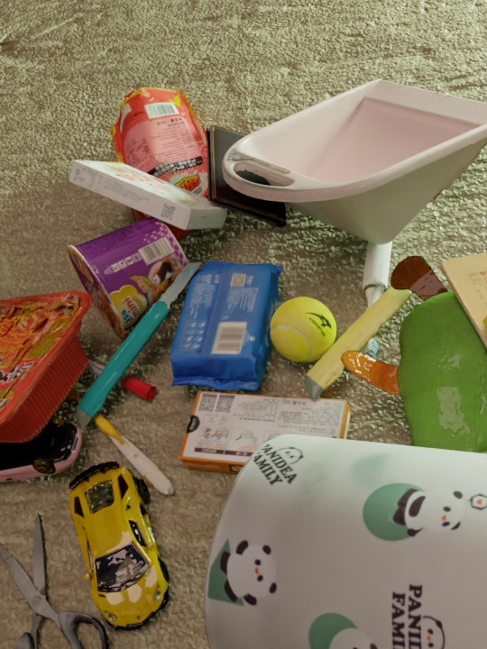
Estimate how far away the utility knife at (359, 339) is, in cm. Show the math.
Edge pixels: (406, 289), (307, 394)
Physical size across the line of sight ≈ 14.0 cm
Size in the image = √((406 − 307)² + (394 − 289)²) = 144 px
Focal length ≈ 830 px
Distance from the camera = focal length × physical size / size in the image = 830 × 14.0 / 144 = 80.7 cm
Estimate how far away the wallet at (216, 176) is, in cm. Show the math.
Edge pixels: (215, 126), (276, 225)
Physical size across the line of sight ≈ 13.4 cm
Size in the image = √((276 − 215)² + (225 − 126)²) = 116 px
Distance from the camera = focal length × physical size / size in the image = 830 × 13.4 / 116 = 95.9 cm
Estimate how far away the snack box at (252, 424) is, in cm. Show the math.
Edge pixels: (186, 428), (345, 437)
Physical size across the line of sight ≈ 15.0 cm
Size in the image = √((345 − 186)² + (437 − 428)²) = 159 px
Distance from the camera = focal length × physical size / size in the image = 830 × 15.0 / 159 = 78.3 cm
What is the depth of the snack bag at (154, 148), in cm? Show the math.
Edge pixels: (180, 90), (180, 188)
Physical size across the line of sight ≈ 11.8 cm
Size in the image = 188 − 90 = 98 px
Distance from the camera = focal length × physical size / size in the image = 830 × 11.8 / 98 = 99.9 cm
